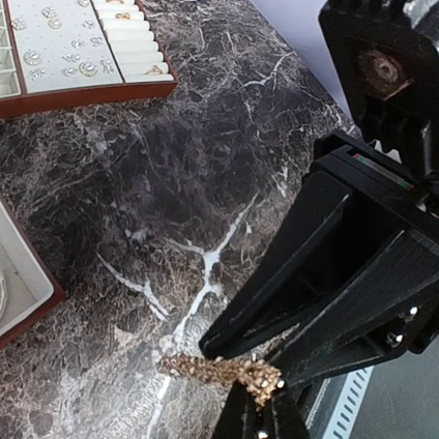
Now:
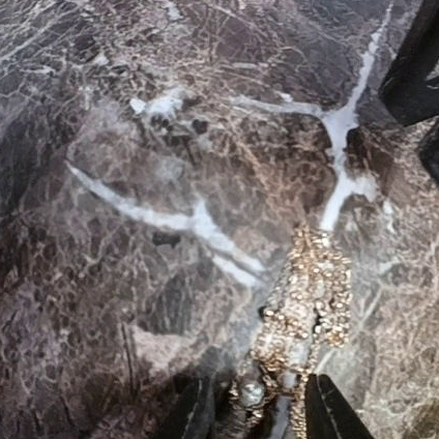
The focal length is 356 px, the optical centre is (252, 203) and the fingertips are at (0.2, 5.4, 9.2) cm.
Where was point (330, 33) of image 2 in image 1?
[217, 211]
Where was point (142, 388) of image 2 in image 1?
[113, 353]
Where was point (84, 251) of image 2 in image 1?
[99, 290]
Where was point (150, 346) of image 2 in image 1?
[120, 335]
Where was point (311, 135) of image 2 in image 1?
[196, 262]
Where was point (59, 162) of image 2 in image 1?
[92, 249]
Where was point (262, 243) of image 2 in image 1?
[169, 304]
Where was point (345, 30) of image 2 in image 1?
[225, 210]
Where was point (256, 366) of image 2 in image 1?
[159, 353]
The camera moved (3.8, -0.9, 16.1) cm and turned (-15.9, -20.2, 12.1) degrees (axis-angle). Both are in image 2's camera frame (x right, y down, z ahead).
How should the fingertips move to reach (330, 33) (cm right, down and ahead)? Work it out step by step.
Same point in image 1: (217, 211)
Lens distortion: too large to triangulate
Depth: about 14.8 cm
Right of the camera: about 3.6 cm
Down from the camera: about -7.8 cm
From the fingertips = (right, down, depth) - fingertips = (3.6, -7.8, 14.8) - (0.2, 5.4, 9.2) = (3.4, -13.2, 5.6) cm
Would the fingertips close on that exact spot? no
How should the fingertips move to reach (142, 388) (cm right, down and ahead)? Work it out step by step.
Same point in image 1: (113, 353)
Lens distortion: too large to triangulate
Depth: about 9.2 cm
Right of the camera: about -3.2 cm
Down from the camera: about 5.5 cm
From the fingertips = (right, down, depth) - fingertips = (-3.2, 5.5, 9.2) - (0.2, 5.4, 9.2) = (-3.4, 0.1, 0.0) cm
Would the fingertips close on that exact spot? maybe
